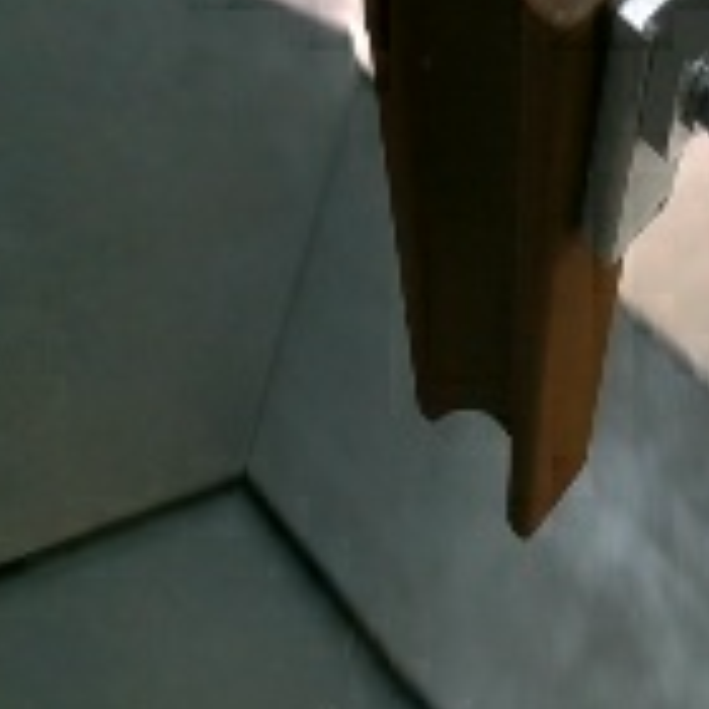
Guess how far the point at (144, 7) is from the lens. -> roughly 15.5 inches
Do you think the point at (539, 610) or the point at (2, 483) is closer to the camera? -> the point at (2, 483)
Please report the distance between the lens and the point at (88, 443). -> roughly 14.0 inches
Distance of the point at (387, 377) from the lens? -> roughly 17.4 inches
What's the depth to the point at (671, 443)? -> roughly 16.3 inches
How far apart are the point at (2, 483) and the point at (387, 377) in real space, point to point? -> roughly 7.7 inches
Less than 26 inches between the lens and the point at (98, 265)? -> yes
